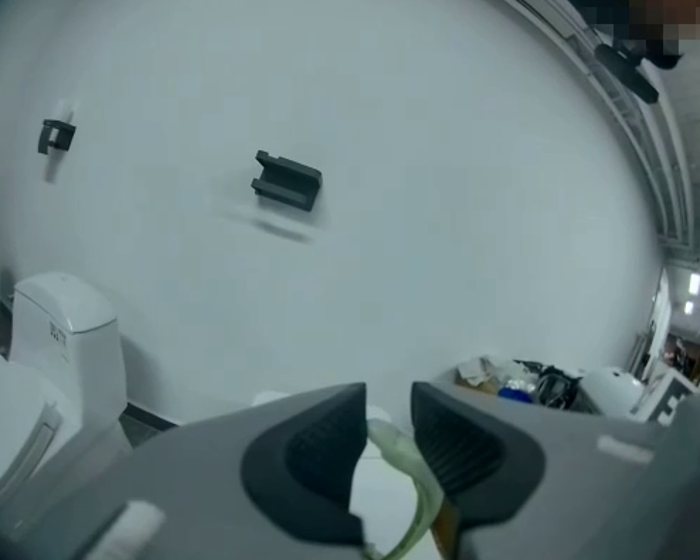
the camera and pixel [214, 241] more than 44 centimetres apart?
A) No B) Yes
B
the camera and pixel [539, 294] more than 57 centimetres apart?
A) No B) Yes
B
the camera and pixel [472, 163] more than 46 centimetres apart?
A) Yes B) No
A
